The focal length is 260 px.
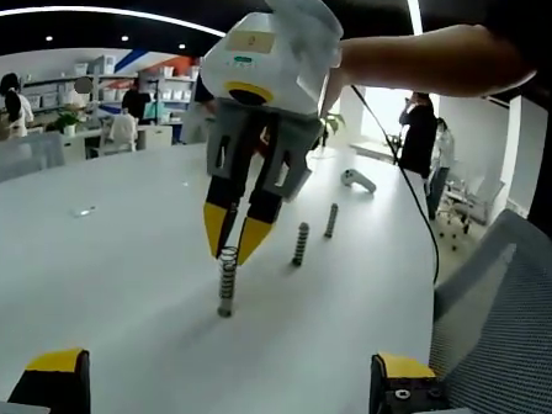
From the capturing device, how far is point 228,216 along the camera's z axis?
0.20 m

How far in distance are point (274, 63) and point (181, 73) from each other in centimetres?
560.2

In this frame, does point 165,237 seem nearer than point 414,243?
Yes

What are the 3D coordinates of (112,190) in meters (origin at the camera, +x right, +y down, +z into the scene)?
(-0.384, -0.049, 0.533)

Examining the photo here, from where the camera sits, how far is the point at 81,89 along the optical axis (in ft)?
10.44

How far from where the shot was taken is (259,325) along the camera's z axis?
226 millimetres

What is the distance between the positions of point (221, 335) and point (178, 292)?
2.95 inches

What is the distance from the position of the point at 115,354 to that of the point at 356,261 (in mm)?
331

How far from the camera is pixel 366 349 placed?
0.21 metres

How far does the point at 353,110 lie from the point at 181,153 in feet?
14.23

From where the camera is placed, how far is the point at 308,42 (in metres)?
0.12

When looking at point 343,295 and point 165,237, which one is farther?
point 165,237

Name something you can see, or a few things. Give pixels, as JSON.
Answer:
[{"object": "mesh chair", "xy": [537, 338]}]

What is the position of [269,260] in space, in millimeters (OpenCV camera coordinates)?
(-8, 70, 339)

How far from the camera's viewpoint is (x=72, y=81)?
2.99 metres

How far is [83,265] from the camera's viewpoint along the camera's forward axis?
0.26 metres

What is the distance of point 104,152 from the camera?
7.272 feet

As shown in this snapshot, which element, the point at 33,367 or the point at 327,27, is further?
the point at 327,27
